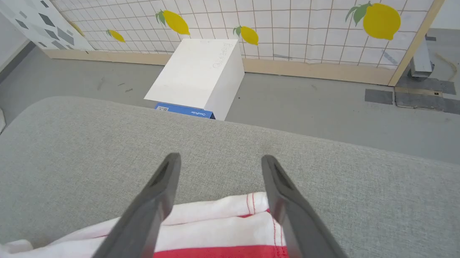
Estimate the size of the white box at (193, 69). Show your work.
Real span: about 26.6 cm
Endpoints: (166, 62), (240, 83)
Span in the image = sqrt((240 - 166)^2 + (83 - 62)^2) = 77 px
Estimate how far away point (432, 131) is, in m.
0.51
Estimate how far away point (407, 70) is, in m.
0.60
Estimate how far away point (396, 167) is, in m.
0.18
